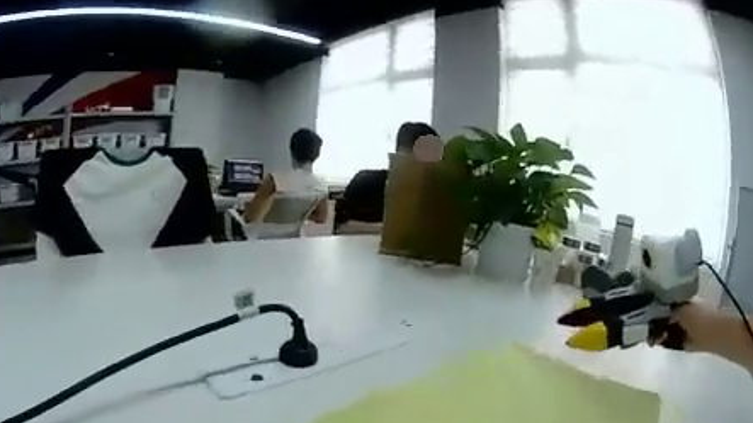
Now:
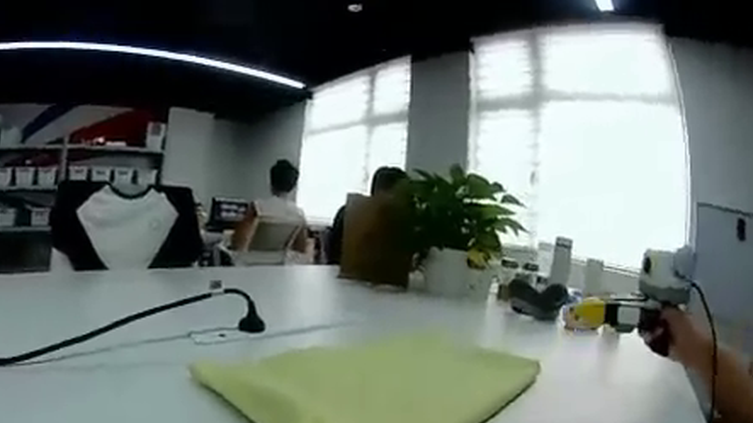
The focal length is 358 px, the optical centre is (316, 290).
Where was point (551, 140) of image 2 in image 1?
[587, 103]
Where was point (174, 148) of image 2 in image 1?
[183, 110]
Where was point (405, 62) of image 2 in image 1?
[429, 16]
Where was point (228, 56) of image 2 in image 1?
[236, 12]
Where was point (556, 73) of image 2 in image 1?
[590, 34]
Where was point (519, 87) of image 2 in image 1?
[551, 47]
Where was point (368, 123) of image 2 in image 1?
[389, 79]
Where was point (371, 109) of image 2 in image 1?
[393, 65]
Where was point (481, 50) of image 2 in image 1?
[511, 6]
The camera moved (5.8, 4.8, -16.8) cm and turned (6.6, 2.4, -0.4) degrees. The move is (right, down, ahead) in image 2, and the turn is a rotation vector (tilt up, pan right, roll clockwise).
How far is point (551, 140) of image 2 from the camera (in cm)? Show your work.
Match in image 1: (587, 103)
Lens distortion: too large to triangulate
Estimated depth ~ 197.2 cm
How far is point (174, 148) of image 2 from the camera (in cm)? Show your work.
Match in image 1: (183, 110)
Lens distortion: too large to triangulate
Estimated depth ~ 460.2 cm
